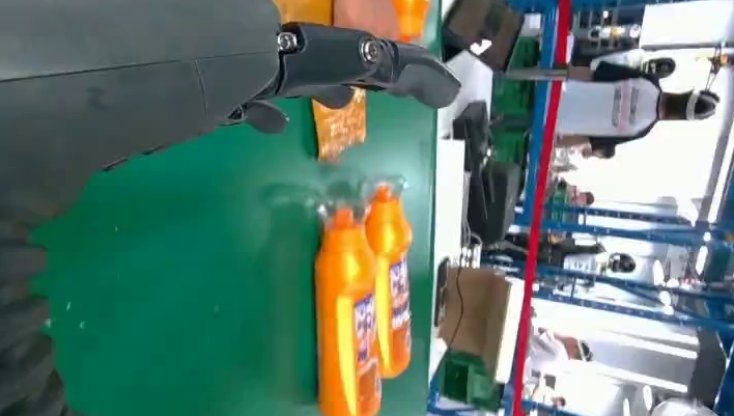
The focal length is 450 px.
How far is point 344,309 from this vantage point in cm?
51.3

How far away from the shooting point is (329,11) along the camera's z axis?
0.490 m

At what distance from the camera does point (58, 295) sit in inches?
10.22

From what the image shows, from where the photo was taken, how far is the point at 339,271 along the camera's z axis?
50.4 centimetres
